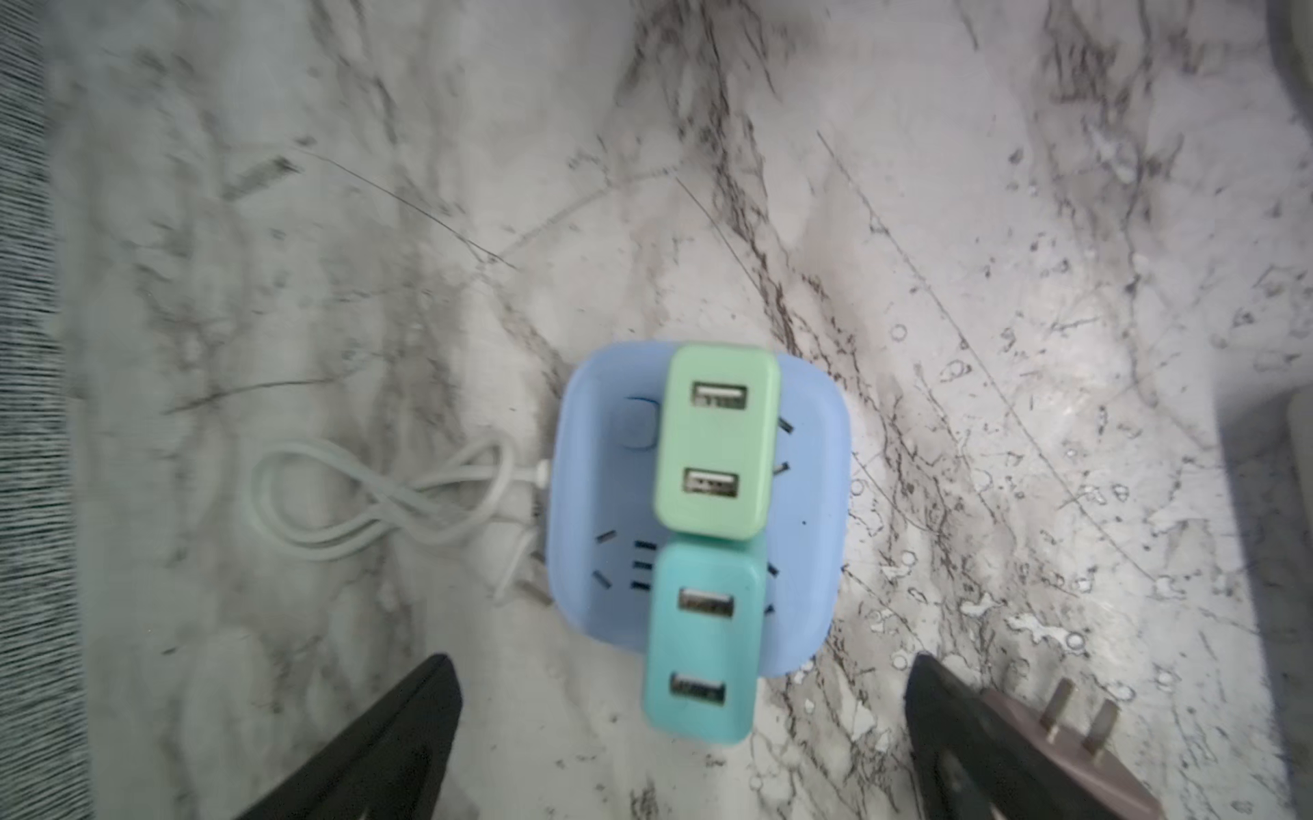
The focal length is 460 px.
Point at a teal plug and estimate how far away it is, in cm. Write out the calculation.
Pixel: (708, 576)
Edges: (649, 630), (761, 639)
Apparent size = √((761 − 649)² + (639 − 630)²) = 112 px
Physical size ≈ 2.5 cm
Depth = focal length × physical size ÷ apparent size = 460 × 2.5 ÷ 112 = 10.3 cm
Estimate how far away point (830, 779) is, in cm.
16.9
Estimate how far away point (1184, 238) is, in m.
0.15
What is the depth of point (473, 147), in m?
0.20
